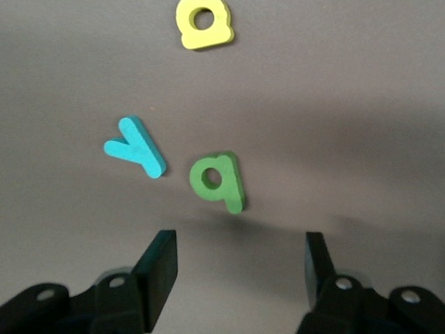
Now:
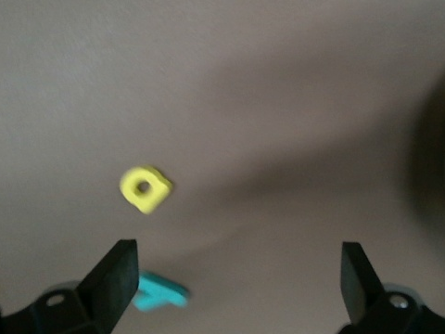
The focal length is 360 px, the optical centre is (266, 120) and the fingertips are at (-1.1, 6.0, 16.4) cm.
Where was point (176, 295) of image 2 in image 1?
[153, 161]
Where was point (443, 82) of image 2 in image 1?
out of view
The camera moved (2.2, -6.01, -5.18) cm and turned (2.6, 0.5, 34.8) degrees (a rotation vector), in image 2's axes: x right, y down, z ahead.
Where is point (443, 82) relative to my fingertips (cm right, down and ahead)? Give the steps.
Same point in image 1: out of view, so can't triangulate
Estimated depth ≈ 22.4 cm
Right of the camera = (x - centre x) · depth / focal length = (443 - 266) · 22.4 / 360 = 11.0 cm
Down from the camera = (y - centre y) · depth / focal length = (82 - 120) · 22.4 / 360 = -2.4 cm
Offset = (right, down, depth) - fingertips = (11.0, -2.4, 22.4) - (-1.1, 6.0, 16.4) = (12.1, -8.4, 6.0) cm
If I closed now, would that point be between the fingertips? no
